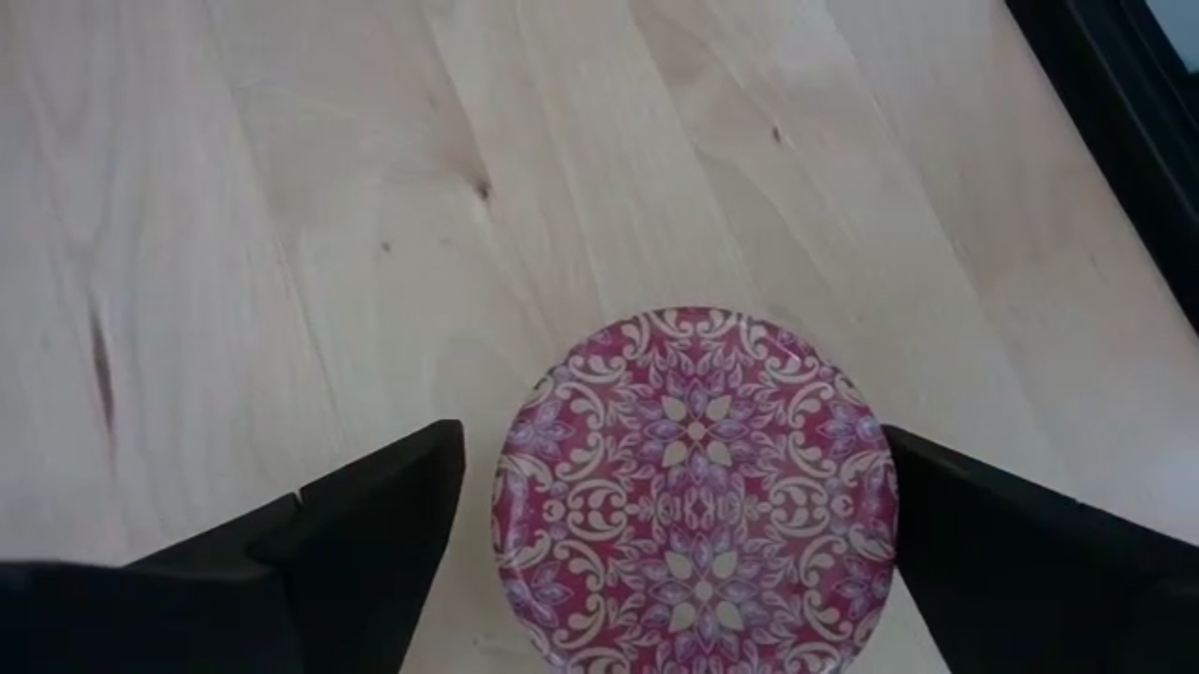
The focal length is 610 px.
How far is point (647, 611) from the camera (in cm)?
8.5
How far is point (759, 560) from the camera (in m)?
0.09
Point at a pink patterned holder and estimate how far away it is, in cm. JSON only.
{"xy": [694, 489], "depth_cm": 8.8}
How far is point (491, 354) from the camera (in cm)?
13.8
